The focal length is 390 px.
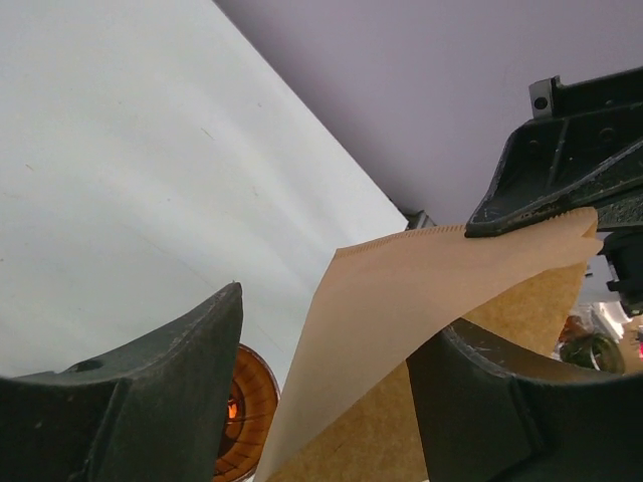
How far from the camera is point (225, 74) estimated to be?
2.203 feet

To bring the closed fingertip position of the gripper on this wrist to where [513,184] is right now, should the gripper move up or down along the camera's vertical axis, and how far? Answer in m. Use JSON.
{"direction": "up", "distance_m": 0.045}

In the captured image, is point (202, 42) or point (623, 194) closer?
point (623, 194)

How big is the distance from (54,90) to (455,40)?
60.3 cm

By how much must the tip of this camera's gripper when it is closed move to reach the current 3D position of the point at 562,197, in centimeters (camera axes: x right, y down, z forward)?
(9.8, -3.7, 0.9)

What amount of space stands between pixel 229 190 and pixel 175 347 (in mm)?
523

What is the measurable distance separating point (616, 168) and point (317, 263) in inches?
19.97

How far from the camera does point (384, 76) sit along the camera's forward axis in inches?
29.31

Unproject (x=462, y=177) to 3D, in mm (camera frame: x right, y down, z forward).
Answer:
(282, -137, 804)

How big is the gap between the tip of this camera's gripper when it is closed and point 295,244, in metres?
0.483

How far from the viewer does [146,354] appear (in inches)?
3.19

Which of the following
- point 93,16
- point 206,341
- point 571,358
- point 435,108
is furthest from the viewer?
point 571,358

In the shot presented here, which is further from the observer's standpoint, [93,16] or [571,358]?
[571,358]

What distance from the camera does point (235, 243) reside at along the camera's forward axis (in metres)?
0.559

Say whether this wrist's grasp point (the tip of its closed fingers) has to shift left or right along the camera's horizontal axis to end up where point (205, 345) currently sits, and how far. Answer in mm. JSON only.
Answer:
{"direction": "left", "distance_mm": 29}

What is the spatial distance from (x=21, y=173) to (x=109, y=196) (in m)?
0.087

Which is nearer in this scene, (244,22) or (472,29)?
(472,29)

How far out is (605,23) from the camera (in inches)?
22.46

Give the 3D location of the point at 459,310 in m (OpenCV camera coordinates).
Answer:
(0.041, 0.020, 0.119)

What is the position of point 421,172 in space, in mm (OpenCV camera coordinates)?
(205, -152, 835)

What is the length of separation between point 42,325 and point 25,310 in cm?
2.1

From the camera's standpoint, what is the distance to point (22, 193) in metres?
0.416

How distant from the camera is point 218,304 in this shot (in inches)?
4.62

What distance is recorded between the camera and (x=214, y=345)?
0.361ft

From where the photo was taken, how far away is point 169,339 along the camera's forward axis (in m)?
0.091

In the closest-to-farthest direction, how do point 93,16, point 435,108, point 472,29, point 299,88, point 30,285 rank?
point 30,285 → point 93,16 → point 472,29 → point 435,108 → point 299,88

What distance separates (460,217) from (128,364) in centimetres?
86.4
